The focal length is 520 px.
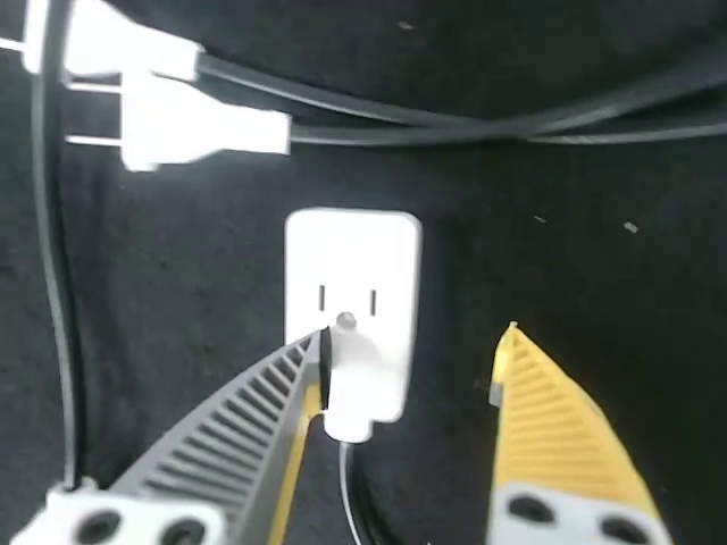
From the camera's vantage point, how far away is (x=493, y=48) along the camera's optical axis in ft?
0.406

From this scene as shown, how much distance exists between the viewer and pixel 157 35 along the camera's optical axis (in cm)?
12.8

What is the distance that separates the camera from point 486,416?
140 millimetres

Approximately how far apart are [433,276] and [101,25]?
0.103 meters

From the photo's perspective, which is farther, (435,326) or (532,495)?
(435,326)

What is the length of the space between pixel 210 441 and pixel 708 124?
0.423 feet

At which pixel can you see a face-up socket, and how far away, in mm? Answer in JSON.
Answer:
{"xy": [353, 274], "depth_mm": 127}

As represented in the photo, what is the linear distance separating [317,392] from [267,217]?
0.154 feet

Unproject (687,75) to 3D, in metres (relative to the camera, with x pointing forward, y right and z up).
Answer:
(0.120, 0.078, 0.044)

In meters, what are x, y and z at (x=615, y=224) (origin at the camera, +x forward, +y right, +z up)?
(0.128, 0.065, 0.010)

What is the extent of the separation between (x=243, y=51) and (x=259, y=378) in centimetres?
7.9

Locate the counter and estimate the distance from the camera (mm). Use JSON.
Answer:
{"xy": [591, 170], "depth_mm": 126}

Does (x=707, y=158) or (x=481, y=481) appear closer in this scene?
(x=707, y=158)

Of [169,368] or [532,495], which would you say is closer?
[532,495]

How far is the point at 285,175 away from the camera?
0.132 metres

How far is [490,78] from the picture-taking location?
12.5cm

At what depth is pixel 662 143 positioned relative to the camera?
0.406ft

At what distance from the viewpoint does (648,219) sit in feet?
0.418

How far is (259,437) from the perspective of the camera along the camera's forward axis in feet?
0.300
